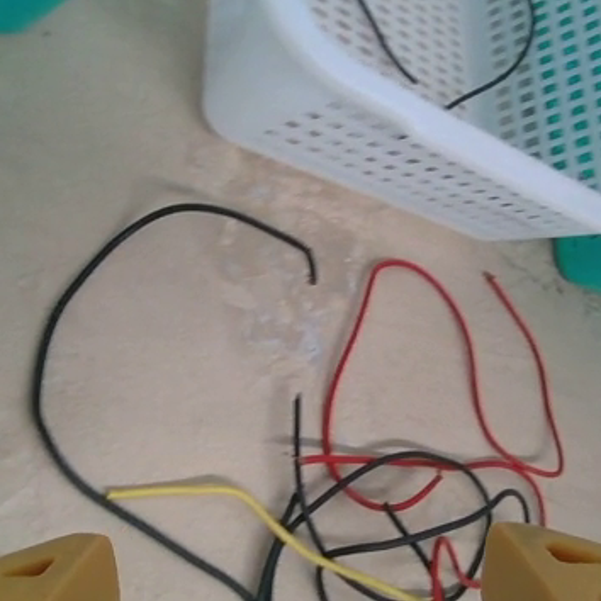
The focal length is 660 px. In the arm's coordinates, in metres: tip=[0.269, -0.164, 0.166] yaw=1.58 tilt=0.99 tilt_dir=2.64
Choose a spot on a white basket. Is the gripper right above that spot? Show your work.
White basket: at (542, 141)
Spot straight below the gripper: (4, 557)
Offset right in the picture: about 0.249 m
Offset up in the picture: about 0.232 m
Picture right, in the arm's axes = (cos(yaw), sin(yaw)) = (cos(1.58), sin(1.58)) = (-0.009, 1.000)
Picture up, in the arm's axes = (-sin(yaw), cos(yaw)) = (-1.000, -0.009)
Move = offset right * picture right + offset up * picture up = 0.249 * (-0.009, 1.000) + 0.232 * (-1.000, -0.009) = (-0.234, 0.247) m
Target = tip + move = (0.269, -0.164) + (-0.234, 0.247) = (0.035, 0.083) m
Length of the move = sqrt((-0.234)^2 + 0.247^2) = 0.340 m
Lined up (within 0.02 m)? 0.340 >= 0.02, so no
